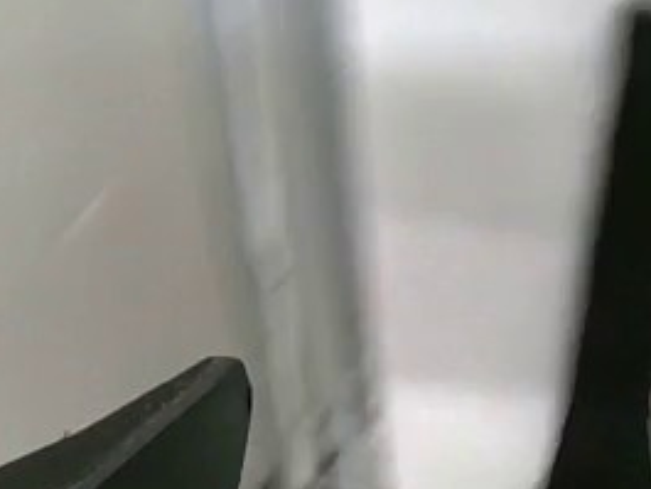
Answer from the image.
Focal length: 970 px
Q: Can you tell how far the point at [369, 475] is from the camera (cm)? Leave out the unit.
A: 33
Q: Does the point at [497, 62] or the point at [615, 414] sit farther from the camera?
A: point at [615, 414]
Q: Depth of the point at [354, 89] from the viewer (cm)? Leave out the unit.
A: 24
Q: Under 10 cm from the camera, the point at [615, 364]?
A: no
